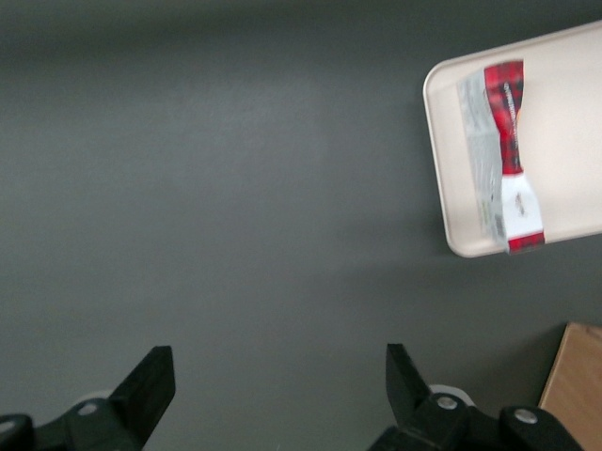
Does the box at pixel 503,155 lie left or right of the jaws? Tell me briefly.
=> Looks like right.
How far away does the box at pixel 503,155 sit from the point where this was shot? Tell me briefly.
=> 17.0 in.
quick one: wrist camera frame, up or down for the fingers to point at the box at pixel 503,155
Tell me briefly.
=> The gripper should go up.
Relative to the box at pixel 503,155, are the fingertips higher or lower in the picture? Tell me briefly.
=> In the picture, the fingertips appear lower than the box at pixel 503,155.
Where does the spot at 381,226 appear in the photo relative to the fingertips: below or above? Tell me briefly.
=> In the photo, the spot at 381,226 is above the fingertips.
